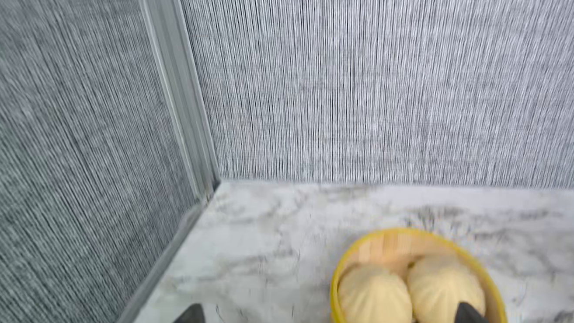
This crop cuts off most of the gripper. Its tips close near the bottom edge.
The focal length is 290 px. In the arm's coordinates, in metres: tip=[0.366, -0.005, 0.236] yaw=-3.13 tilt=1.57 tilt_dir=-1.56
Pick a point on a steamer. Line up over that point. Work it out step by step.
Steamer: pixel (407, 235)
Where the gripper would land: below the picture
Gap right in the picture: about 0.094 m
Gap up in the picture: about 0.197 m
Picture right, in the arm's axes = (cos(yaw), sin(yaw)) = (cos(-3.13), sin(-3.13)) = (-1.000, -0.012)
Picture up, in the arm's axes = (-sin(yaw), cos(yaw)) = (0.012, -1.000)
Move = gap right * picture right + gap up * picture up = 0.094 * (-1.000, -0.012) + 0.197 * (0.012, -1.000) = (-0.092, -0.198) m
New position = tip + move = (0.366, -0.005) + (-0.092, -0.198) = (0.274, -0.203) m
Length of the move = sqrt((-0.092)^2 + (-0.198)^2) = 0.218 m
Already lined up (within 0.02 m)? 0.218 >= 0.02, so no
